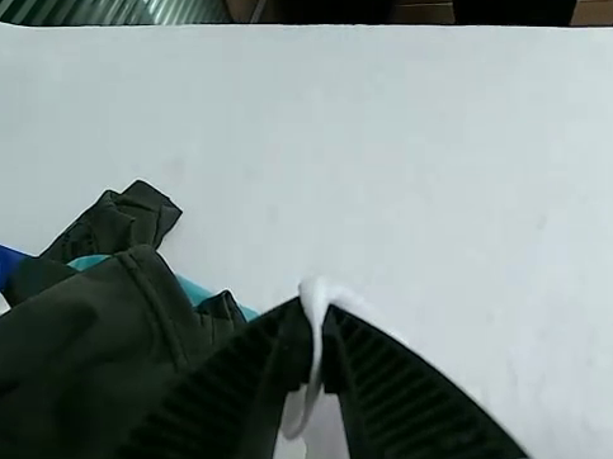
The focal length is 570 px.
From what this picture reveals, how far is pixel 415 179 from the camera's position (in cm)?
39.0

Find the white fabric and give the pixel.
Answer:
(315, 296)

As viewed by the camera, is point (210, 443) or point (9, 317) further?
point (9, 317)

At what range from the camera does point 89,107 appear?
484mm

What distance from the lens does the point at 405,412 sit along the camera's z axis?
0.309 ft

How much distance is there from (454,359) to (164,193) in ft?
0.764

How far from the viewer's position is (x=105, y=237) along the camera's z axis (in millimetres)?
364

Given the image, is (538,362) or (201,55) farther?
(201,55)

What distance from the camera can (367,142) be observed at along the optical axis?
16.40 inches

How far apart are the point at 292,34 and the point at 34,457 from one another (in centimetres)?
37.7

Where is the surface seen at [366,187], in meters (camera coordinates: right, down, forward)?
(0.041, -0.029, 0.393)

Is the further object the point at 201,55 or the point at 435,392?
the point at 201,55

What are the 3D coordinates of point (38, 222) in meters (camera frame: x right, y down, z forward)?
(-0.188, -0.005, 0.420)

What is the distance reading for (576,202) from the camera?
35.9 centimetres

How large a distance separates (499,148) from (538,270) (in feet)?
0.325

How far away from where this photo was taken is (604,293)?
32.2cm

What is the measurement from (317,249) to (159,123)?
0.181 m

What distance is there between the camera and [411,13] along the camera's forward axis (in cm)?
147.0
